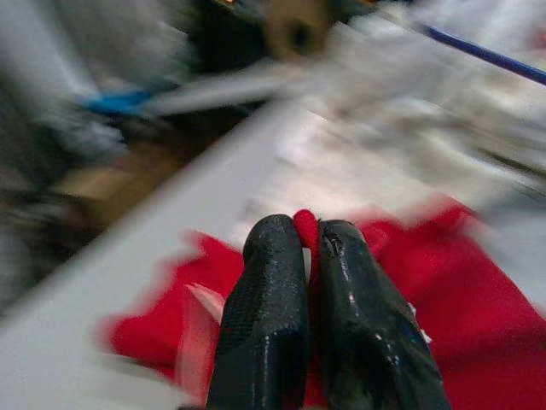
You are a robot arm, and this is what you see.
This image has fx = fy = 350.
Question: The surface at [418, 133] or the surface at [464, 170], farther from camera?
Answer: The surface at [418, 133]

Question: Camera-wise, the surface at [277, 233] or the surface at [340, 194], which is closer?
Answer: The surface at [277, 233]

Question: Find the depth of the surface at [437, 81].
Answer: 0.377 meters

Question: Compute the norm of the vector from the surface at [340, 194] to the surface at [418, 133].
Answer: 0.111 meters

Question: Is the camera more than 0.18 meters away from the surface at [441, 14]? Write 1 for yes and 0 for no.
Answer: 1

